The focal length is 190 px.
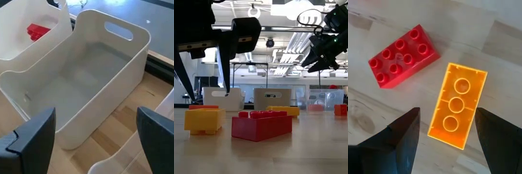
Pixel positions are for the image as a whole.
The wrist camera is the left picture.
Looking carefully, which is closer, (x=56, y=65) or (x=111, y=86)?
(x=111, y=86)

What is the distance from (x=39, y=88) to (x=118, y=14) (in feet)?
5.616

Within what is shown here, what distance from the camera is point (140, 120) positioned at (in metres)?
0.100

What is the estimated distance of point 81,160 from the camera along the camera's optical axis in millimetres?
255

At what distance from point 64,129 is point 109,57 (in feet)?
0.616

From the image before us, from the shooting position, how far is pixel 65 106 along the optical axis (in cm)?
30.9

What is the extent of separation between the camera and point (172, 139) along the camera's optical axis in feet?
0.241

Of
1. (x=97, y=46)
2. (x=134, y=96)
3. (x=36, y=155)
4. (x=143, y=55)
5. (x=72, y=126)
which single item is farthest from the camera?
(x=97, y=46)

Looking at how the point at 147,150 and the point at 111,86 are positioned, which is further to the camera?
the point at 111,86

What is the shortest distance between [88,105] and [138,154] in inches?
3.98

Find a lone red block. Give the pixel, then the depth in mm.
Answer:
(38, 31), 385 mm

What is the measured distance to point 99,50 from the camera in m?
0.357

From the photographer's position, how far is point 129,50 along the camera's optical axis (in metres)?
0.301

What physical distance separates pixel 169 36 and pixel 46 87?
1449mm

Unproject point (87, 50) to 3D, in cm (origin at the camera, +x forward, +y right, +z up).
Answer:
(36.0, 0.0, 7.1)

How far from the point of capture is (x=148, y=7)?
1.796 meters

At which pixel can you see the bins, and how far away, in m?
[94, 123], 0.255 m

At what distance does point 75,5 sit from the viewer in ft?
6.690

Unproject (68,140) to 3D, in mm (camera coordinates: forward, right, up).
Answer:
(232, -23, -66)
